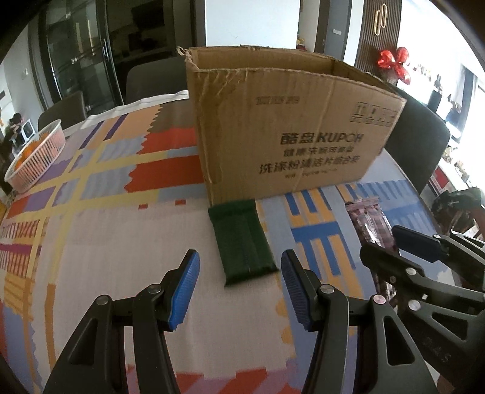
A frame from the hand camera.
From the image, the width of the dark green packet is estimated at 4.7cm.
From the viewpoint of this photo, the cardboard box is 13.3cm away.
